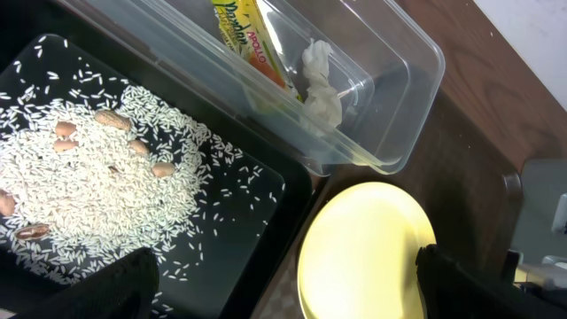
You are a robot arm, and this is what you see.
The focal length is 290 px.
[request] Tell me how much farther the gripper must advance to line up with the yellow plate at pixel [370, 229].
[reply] 19.5 cm
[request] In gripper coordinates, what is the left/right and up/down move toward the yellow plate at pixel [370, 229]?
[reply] 10.0 cm right, 14.9 cm down
